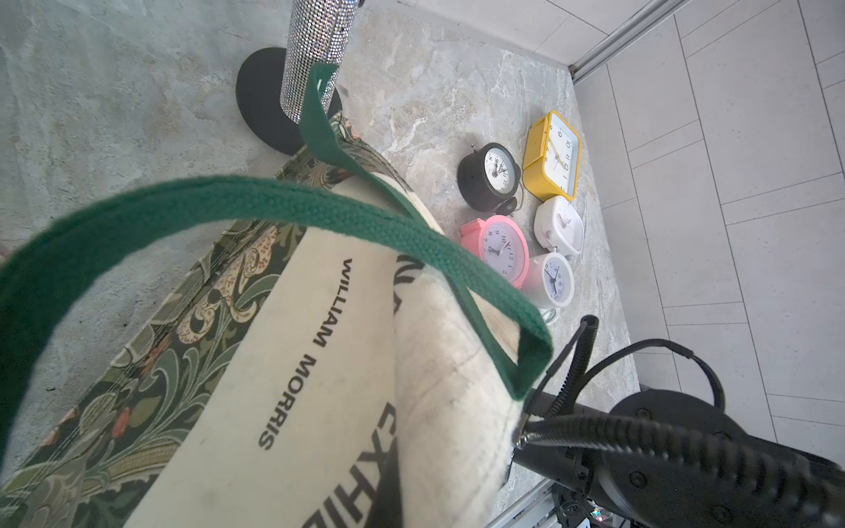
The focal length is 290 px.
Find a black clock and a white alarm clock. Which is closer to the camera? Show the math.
Black clock: pixel (488, 169), depth: about 43.9 cm
White alarm clock: pixel (550, 281), depth: about 48.9 cm
Compare the depths: 43.9 < 48.9
Closer: black clock
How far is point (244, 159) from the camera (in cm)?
30.4
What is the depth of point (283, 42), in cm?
34.1
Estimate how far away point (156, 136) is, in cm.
26.9
